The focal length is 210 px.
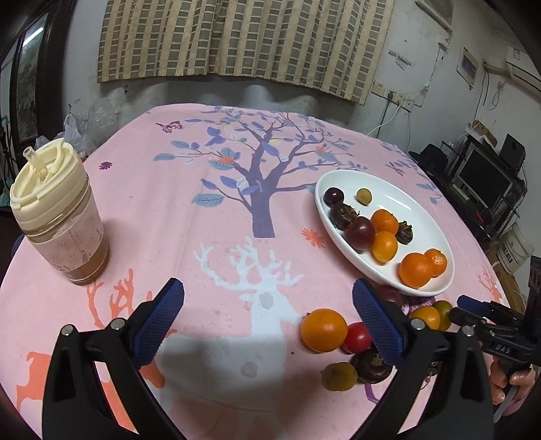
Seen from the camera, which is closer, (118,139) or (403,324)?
(403,324)

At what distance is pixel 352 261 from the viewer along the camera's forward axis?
8.06 inches

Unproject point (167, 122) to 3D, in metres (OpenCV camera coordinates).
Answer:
(-0.240, -0.241, 0.417)

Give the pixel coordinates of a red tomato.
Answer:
(356, 337)

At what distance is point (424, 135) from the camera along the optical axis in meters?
1.049

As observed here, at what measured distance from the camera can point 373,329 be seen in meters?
0.080

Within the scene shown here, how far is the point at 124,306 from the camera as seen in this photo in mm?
141

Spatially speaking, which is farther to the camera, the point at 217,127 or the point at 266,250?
the point at 217,127

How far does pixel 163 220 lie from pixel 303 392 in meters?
0.225

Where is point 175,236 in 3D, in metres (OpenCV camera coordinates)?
(-0.099, 0.014, 0.210)

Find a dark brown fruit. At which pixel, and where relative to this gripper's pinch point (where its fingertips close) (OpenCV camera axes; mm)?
(372, 367), offset (87, 84, -6)

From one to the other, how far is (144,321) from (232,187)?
240 mm

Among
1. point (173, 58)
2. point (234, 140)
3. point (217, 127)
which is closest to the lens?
point (234, 140)

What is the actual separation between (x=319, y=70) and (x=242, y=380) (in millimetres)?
1130

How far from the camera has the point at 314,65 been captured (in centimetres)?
79.3

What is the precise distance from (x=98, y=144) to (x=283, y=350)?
1179 millimetres

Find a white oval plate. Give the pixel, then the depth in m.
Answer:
[388,193], 0.352 m

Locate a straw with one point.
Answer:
[36, 162]

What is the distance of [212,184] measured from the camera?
0.285 meters

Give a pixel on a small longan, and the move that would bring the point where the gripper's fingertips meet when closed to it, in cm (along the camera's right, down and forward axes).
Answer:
(364,196), offset (15.9, -7.8, 18.3)

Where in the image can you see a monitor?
(483, 179)

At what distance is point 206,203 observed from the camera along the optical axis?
0.838ft

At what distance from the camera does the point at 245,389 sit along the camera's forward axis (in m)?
0.120
